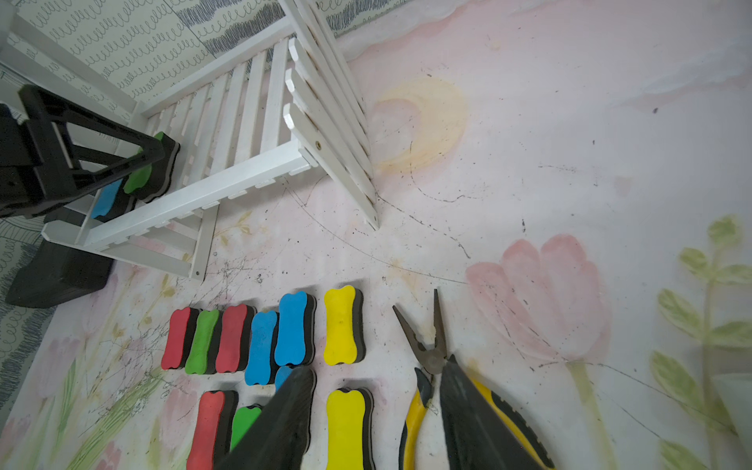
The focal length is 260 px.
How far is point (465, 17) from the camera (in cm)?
39.8
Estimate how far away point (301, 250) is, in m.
0.35
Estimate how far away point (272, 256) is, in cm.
36.6
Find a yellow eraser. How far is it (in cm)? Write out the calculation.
Position in the image: (346, 427)
Endpoints: (328, 429), (371, 429)
Size in pixels = 371 - 328 = 43 px
Physical size ≈ 3.8 cm
Distance = focal length · physical size / size in pixels = 260 · 3.8 / 43 = 23.0 cm
